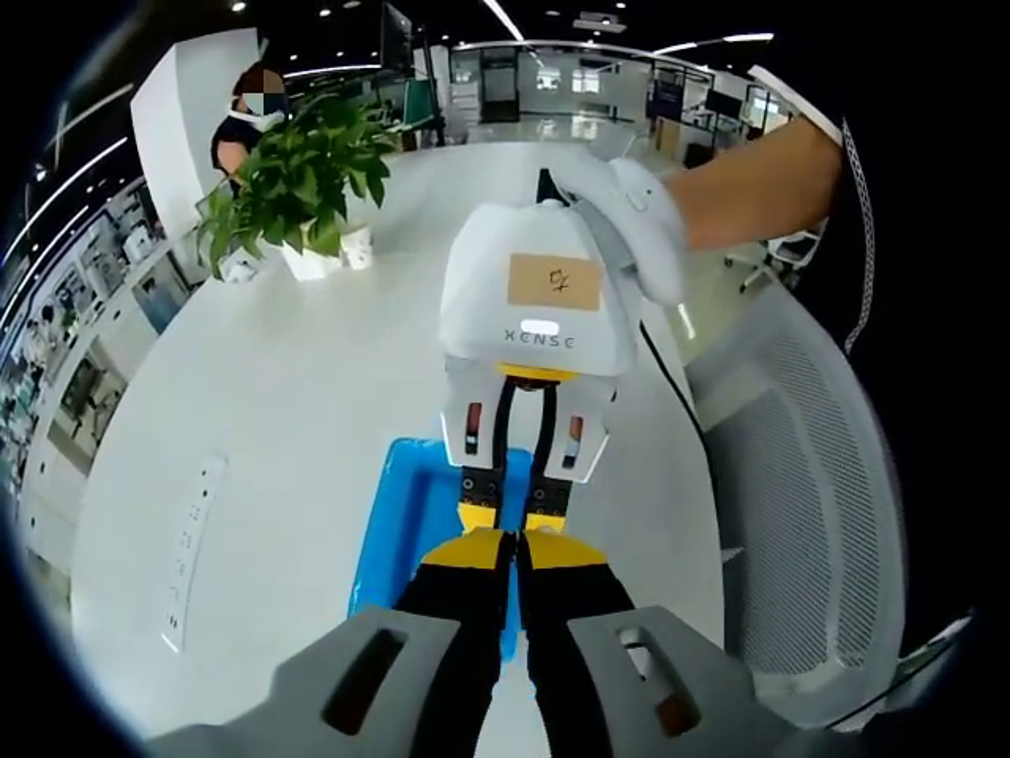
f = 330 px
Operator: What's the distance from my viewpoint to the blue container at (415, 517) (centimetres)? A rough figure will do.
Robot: Approximately 27 cm.
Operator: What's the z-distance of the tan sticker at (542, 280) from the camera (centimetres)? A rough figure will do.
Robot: Approximately 9 cm.
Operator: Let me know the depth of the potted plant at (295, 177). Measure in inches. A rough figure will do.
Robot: Approximately 13 in.
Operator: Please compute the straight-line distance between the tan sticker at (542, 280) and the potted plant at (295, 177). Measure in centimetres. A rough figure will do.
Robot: Approximately 49 cm.
